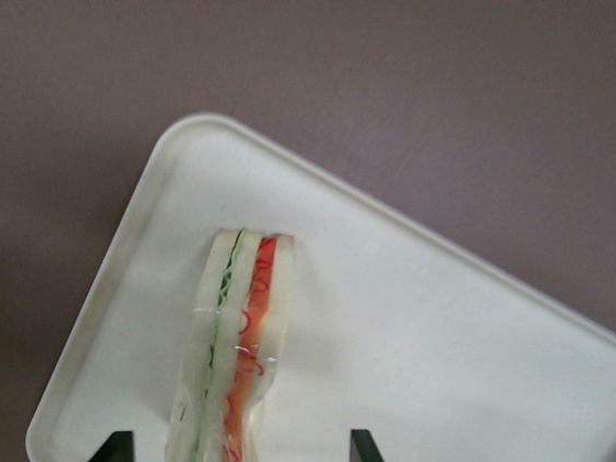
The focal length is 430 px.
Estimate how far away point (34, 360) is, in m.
0.28
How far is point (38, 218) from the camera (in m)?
0.26
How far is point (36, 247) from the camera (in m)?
0.26
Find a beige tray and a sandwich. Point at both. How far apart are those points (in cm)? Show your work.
Beige tray: pixel (441, 332), depth ~ 28.5 cm
Sandwich: pixel (234, 353), depth ~ 21.6 cm
Difference in the image plane ~ 12.8 cm
Depth difference = 28.5 - 21.6 = 6.9 cm
Straight-line distance = sqrt(difference in the image plane**2 + depth difference**2) = sqrt(12.8**2 + 6.9**2) = 14.5 cm
